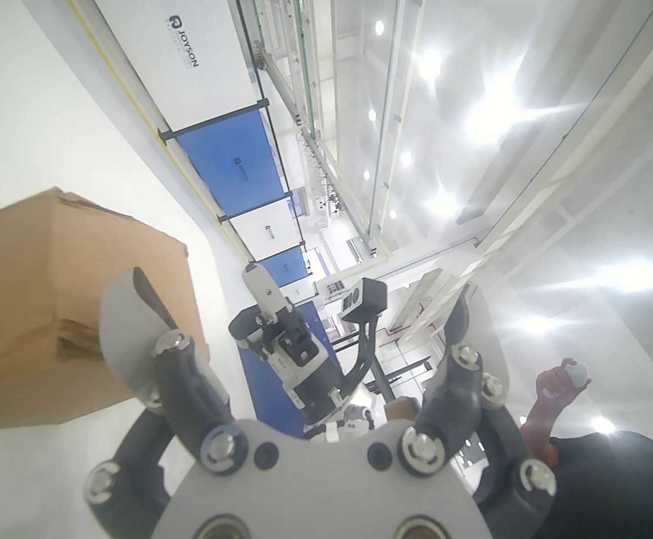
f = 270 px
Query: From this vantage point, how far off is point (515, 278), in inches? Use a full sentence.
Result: Looking through the camera, point (515, 278) is about 222.4 inches away.
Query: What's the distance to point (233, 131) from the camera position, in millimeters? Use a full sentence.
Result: The z-distance from the camera to point (233, 131) is 2877 millimeters.
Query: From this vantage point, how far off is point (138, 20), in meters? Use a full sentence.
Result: In camera coordinates, point (138, 20) has a depth of 1.890 meters.
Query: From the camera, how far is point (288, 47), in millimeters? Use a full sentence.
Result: From the viewpoint of this photo, point (288, 47) is 5177 millimeters away.
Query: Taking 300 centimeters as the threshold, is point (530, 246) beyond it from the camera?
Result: yes
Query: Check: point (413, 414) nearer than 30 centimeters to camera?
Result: no
